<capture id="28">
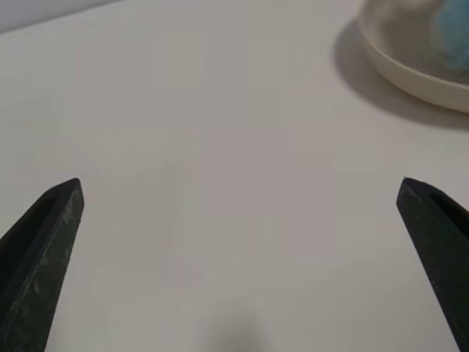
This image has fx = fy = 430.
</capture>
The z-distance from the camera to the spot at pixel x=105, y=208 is 298 millimeters.
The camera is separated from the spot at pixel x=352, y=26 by 398 millimeters.
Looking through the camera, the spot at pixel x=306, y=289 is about 238 millimeters away.
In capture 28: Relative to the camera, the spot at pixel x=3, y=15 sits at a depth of 501 millimeters.
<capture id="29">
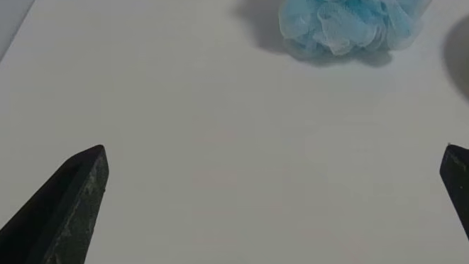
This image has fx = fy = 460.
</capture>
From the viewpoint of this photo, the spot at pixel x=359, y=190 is 298 millimeters away.
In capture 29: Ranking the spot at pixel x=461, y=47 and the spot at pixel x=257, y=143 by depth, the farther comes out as the spot at pixel x=461, y=47.
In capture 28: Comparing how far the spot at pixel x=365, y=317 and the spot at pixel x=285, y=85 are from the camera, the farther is the spot at pixel x=285, y=85.
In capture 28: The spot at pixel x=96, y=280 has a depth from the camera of 260 millimeters.
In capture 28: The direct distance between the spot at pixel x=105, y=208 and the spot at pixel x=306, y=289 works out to 149 millimeters.
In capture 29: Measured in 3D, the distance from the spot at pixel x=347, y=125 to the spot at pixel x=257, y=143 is 68 millimeters.
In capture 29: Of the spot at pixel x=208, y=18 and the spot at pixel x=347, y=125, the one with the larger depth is the spot at pixel x=208, y=18.
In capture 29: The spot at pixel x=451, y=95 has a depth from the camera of 350 millimeters.
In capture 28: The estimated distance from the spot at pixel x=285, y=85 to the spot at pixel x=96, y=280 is 211 millimeters.
